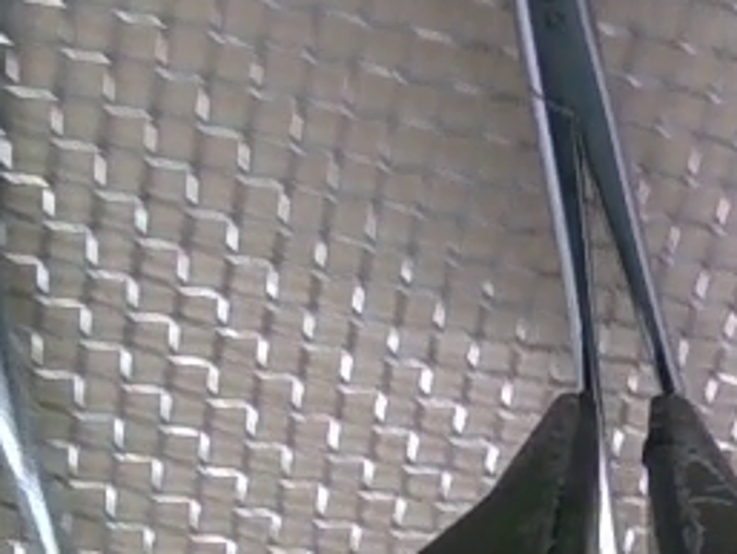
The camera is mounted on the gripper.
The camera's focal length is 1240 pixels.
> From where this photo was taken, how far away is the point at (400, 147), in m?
0.15
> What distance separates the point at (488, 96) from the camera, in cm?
14
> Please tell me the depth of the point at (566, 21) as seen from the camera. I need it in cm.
14
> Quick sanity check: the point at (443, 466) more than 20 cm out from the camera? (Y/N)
N
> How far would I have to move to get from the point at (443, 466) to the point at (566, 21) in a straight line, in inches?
2
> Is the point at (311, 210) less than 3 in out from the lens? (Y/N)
N
